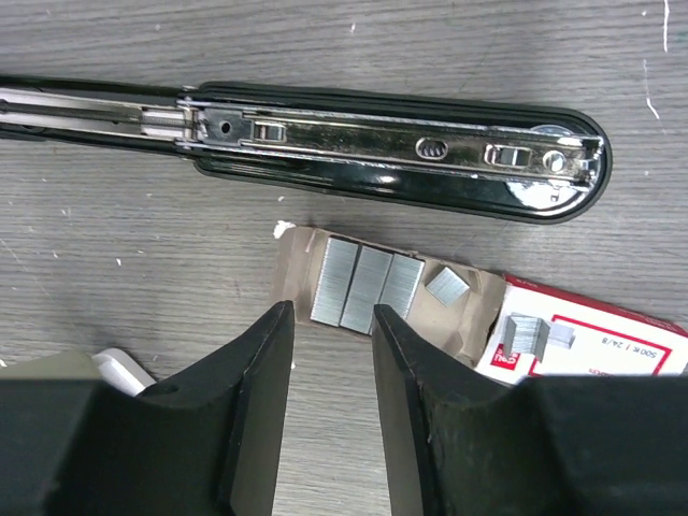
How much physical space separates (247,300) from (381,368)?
86 millimetres

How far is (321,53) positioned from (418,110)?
44 mm

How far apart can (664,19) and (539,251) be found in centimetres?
8.6

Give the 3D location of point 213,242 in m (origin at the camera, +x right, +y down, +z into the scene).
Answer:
(-0.055, -0.009, 0.187)

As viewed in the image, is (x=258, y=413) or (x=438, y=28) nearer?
(x=258, y=413)

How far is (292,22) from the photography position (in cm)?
16.0

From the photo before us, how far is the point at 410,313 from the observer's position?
175 millimetres

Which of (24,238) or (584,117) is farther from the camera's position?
(24,238)

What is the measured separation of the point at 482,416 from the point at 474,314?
0.440ft

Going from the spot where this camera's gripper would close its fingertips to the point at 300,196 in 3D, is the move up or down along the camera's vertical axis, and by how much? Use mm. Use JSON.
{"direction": "up", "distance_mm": 46}

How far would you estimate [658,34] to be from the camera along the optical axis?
141 mm

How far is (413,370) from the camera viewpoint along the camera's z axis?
87mm

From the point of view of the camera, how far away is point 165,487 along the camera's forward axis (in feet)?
0.165

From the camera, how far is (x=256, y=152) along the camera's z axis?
0.470 ft

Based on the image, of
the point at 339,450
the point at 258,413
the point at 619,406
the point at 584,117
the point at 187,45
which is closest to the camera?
the point at 619,406

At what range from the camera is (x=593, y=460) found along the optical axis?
0.101ft

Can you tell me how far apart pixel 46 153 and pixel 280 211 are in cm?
11.4

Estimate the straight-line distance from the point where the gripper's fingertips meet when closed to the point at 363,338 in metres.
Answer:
0.039

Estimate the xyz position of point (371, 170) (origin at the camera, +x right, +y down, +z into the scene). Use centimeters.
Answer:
(1.2, -3.4, 15.7)

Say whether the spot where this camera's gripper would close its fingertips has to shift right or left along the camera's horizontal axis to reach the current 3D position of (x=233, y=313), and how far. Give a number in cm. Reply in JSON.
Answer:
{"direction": "left", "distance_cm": 4.5}

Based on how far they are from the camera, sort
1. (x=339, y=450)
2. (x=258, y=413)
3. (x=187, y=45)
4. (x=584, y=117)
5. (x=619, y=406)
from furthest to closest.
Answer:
(x=339, y=450) → (x=187, y=45) → (x=584, y=117) → (x=258, y=413) → (x=619, y=406)

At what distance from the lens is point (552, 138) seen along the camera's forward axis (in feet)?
0.421

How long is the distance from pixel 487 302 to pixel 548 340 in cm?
2.6

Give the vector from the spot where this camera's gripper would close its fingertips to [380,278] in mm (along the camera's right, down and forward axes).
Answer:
(19, -11, 20)

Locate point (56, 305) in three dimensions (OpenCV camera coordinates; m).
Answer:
(-0.141, 0.021, 0.209)

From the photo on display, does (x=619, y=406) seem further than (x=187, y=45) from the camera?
No

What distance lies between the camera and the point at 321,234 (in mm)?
172
